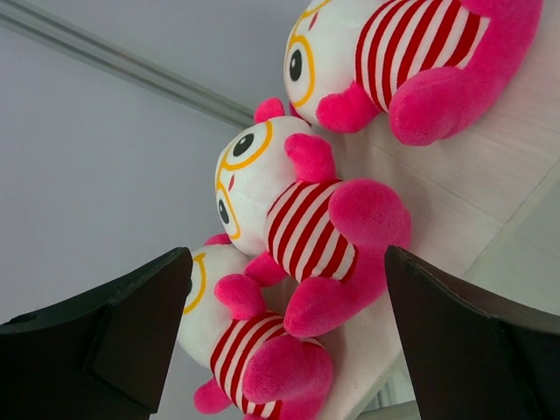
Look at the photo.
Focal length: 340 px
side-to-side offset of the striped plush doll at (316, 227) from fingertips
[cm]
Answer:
Right by 1.9 cm.
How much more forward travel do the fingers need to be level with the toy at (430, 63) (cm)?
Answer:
Approximately 10.0 cm.
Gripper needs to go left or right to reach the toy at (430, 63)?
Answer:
Right.
